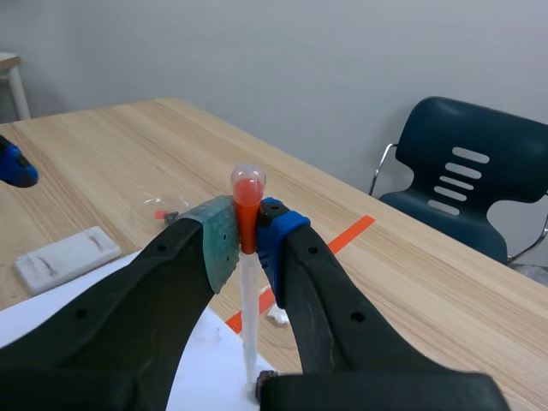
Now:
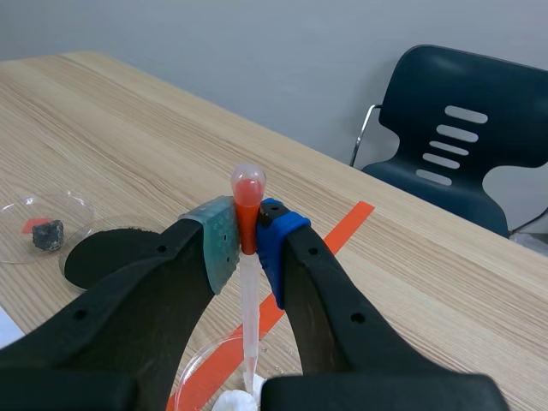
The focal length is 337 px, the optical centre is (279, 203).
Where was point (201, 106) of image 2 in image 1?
[256, 143]
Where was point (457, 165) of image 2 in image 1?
[464, 198]
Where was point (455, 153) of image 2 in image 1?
[462, 187]
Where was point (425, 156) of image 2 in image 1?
[436, 188]
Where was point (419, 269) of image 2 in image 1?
[400, 260]
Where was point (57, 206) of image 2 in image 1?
[171, 205]
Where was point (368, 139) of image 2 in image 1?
[386, 172]
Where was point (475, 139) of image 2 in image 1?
[479, 176]
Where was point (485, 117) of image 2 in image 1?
[487, 158]
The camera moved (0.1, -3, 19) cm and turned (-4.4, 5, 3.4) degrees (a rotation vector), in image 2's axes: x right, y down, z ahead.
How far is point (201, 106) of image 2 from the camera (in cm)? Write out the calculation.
Same point in image 1: (256, 143)
Lens distortion: small
With the camera's turn undone = (256, 143) rotated by (4.4, -5, -3.4) degrees = (221, 118)
Shift in x = 221 - 201 = 20 px
Pixels from centre = 221 - 279 = -58 px
Depth = (focal length · move right - pixels from centre · move ahead) / shift = (337 · 0.1 - (-58) · 19) / 20 = (33.7 - (-1102)) / 20 = 1135.7 / 20 = 56.8 cm
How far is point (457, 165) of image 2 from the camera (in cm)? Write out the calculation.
Same point in image 1: (464, 198)
Lens distortion: small
With the camera's turn undone = (464, 198) rotated by (4.4, -5, -3.4) degrees = (427, 163)
Shift in x = 427 - 457 = -30 px
Pixels from centre = 427 - 279 = 148 px
Depth = (focal length · move right - pixels from centre · move ahead) / shift = (337 · 0.1 - 148 · 19) / (-30) = (33.7 - 2812) / (-30) = -2778.3 / (-30) = 92.6 cm
